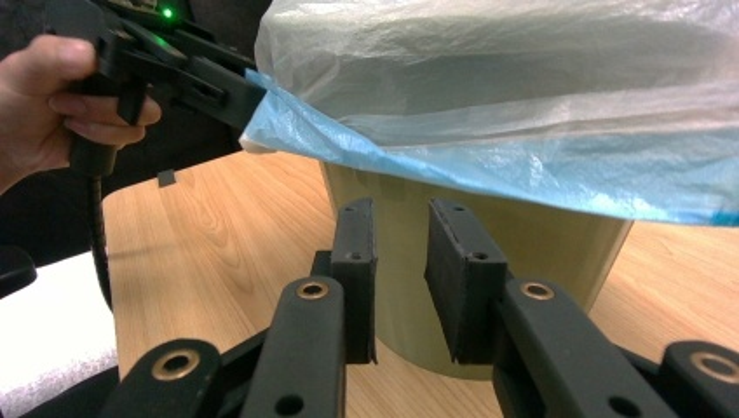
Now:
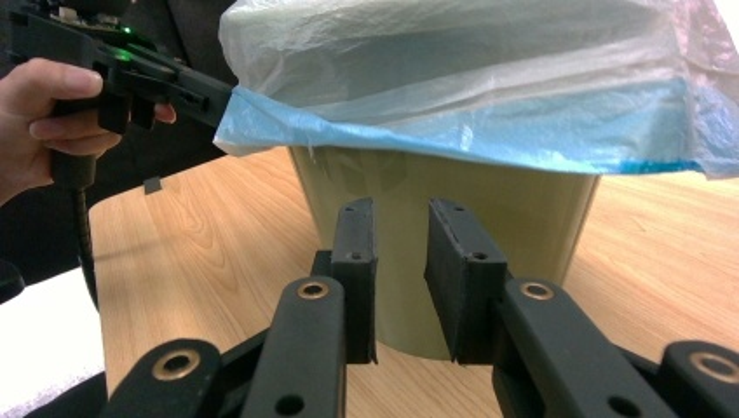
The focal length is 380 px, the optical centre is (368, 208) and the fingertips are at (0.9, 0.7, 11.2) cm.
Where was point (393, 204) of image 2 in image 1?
[416, 218]
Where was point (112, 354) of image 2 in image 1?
[126, 355]
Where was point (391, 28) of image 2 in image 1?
[466, 45]
